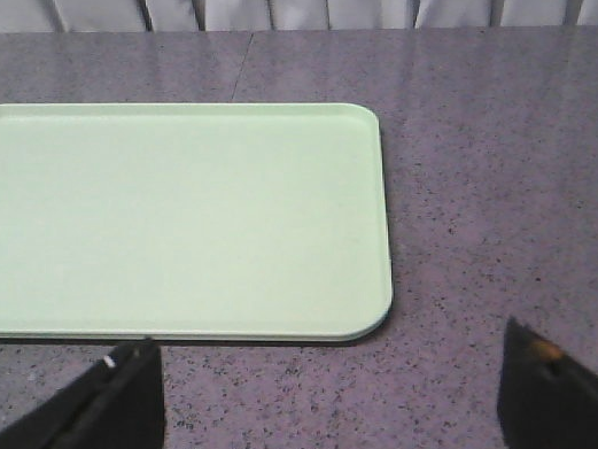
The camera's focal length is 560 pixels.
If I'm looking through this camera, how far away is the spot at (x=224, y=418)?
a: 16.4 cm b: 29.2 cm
b

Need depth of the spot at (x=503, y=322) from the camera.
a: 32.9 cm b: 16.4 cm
a

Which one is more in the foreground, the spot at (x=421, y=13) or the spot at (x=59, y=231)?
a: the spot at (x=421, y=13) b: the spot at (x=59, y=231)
b

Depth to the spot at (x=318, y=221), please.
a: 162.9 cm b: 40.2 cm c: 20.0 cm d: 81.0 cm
b

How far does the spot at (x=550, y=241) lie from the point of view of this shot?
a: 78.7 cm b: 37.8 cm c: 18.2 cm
b

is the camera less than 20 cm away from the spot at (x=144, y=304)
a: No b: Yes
a

